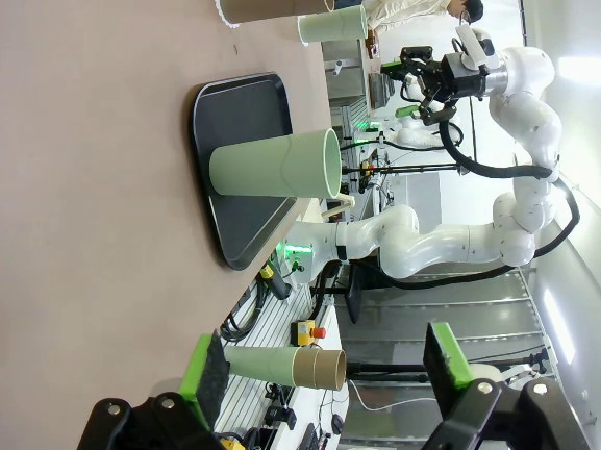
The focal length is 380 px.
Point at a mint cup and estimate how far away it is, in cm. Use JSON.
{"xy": [299, 166], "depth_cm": 41.8}
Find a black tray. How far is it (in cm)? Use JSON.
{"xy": [246, 108], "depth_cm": 59.1}
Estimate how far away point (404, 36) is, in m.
2.95
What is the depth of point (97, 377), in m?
0.26
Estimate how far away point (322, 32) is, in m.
0.85
